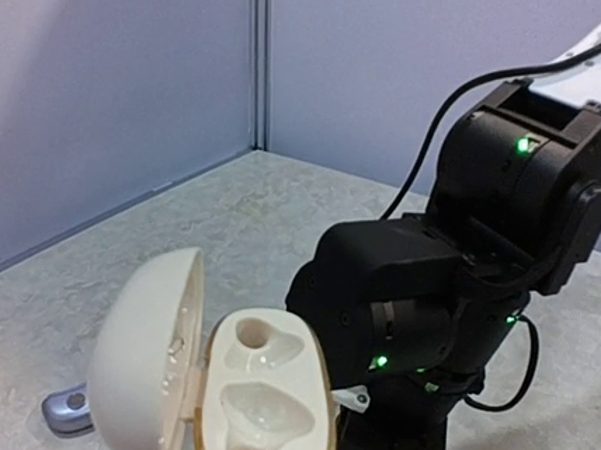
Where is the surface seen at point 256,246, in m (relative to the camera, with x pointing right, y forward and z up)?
(-0.059, 0.637, -0.028)

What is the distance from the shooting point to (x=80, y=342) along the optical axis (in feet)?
1.461

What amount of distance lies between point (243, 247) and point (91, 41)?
1.209ft

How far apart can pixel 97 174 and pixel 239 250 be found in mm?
265

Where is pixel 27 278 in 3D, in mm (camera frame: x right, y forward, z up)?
(-345, 535, -68)

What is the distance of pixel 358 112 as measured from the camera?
0.889 meters

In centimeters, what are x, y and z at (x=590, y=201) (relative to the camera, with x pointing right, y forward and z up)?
(12.4, 17.9, 1.0)

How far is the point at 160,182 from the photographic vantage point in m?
0.813

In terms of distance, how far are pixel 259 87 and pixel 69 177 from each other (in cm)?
46.7

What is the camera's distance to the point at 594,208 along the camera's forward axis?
184 mm

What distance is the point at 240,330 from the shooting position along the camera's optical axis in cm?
9.1

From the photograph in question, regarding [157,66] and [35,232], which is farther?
[157,66]

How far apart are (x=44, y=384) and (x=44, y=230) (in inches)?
12.17

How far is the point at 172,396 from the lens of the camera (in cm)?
6.8

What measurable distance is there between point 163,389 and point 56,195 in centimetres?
66.0

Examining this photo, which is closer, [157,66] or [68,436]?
[68,436]

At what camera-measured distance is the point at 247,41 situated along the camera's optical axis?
2.966 feet

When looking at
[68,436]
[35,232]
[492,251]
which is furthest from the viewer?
[35,232]

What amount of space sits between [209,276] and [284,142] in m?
0.513

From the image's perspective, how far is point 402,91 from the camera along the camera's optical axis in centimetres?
82.3

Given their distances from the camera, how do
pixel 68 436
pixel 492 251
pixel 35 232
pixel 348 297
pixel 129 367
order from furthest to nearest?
pixel 35 232, pixel 68 436, pixel 492 251, pixel 348 297, pixel 129 367

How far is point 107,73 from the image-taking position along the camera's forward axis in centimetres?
64.8

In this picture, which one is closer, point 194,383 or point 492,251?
point 194,383
